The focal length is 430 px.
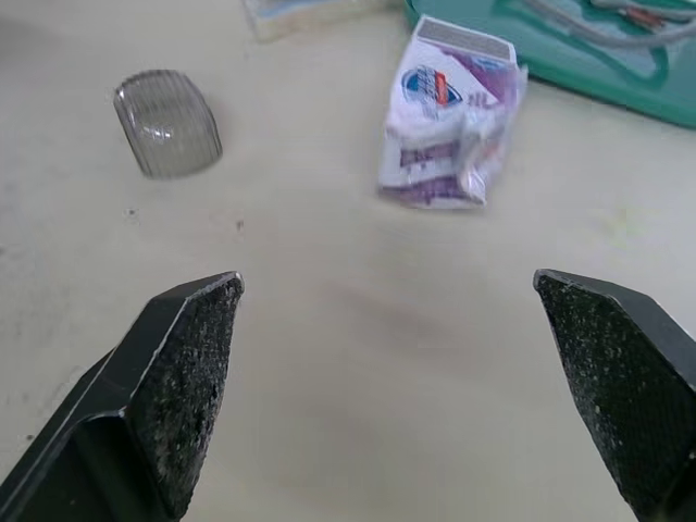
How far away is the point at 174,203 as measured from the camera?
0.670 ft

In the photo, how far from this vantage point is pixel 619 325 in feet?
0.234

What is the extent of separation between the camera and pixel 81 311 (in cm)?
16.4

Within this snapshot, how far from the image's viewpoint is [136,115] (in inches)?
8.55

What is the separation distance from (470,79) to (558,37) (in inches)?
6.10

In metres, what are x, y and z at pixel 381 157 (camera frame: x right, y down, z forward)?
(0.017, -0.057, 0.235)

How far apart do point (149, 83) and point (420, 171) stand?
0.154 meters

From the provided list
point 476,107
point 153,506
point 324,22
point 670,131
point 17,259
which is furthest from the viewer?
point 324,22

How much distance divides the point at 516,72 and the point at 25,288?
257mm

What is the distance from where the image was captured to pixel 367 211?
8.16 inches

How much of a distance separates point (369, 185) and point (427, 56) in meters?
0.082

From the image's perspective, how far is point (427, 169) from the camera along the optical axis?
20.3 centimetres

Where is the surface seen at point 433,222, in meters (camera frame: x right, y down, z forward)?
(0.040, -0.018, 0.204)

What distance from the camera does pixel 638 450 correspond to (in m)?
0.067

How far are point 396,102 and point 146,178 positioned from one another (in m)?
0.131

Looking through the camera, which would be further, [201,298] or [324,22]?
[324,22]

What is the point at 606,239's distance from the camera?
199 mm

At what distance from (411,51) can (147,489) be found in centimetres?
23.6

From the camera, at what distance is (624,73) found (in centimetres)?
28.9

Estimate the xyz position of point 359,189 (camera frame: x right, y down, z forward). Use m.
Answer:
(0.005, -0.036, 0.217)

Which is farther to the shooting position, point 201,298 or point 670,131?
point 670,131

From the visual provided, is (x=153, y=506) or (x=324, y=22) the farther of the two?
(x=324, y=22)

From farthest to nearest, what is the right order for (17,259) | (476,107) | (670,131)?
(670,131)
(476,107)
(17,259)
